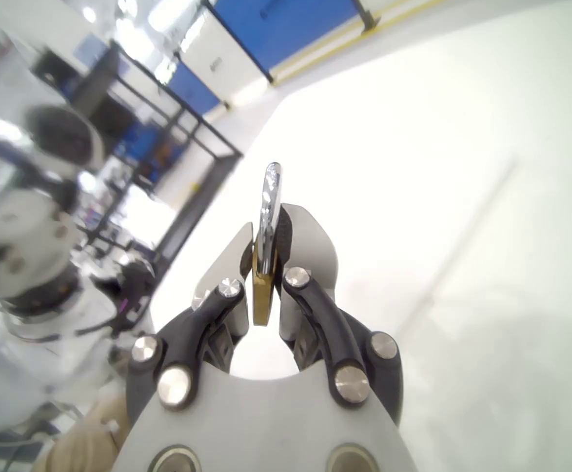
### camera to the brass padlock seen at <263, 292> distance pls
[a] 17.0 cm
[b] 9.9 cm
b

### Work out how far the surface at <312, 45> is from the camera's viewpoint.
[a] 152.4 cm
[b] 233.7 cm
b

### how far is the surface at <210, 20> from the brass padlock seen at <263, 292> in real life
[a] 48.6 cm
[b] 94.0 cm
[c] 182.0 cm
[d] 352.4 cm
d

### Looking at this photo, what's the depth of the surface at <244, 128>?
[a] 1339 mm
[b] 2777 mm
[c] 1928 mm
b

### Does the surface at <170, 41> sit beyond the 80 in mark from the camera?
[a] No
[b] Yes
b

